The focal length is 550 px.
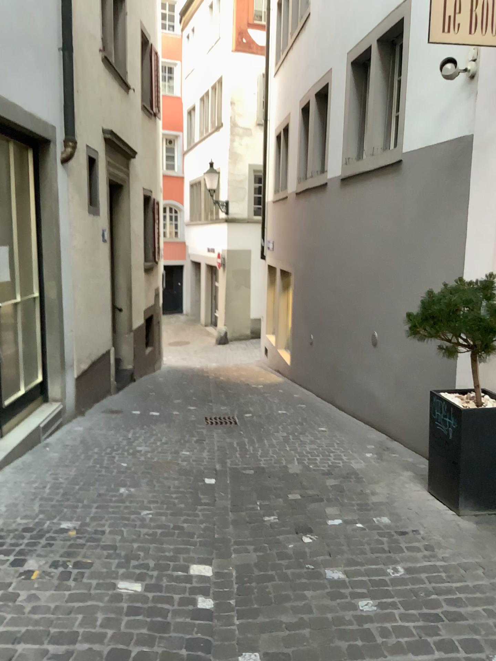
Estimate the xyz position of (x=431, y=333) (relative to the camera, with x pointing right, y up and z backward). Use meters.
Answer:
(1.18, -0.06, -3.54)

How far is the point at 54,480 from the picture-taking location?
3.85 metres

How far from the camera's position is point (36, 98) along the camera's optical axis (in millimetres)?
4734

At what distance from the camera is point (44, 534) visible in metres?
3.01

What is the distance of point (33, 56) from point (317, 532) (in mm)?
4342

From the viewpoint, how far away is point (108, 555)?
2.80 metres

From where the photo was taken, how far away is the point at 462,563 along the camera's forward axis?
111 inches

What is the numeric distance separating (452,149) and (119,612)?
383 centimetres

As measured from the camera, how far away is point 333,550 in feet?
9.67

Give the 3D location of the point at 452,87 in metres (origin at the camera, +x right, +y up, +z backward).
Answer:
(1.51, 1.73, -4.07)

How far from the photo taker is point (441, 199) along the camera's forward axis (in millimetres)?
4387

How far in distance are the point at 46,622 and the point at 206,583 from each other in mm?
725

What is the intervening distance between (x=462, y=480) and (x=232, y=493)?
1498 mm

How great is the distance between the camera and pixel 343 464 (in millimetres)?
4480

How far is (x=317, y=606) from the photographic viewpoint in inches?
95.8

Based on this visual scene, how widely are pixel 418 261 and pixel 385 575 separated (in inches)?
110

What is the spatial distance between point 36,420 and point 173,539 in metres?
2.49

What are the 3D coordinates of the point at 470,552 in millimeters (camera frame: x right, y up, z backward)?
(1182, -1215, -2932)
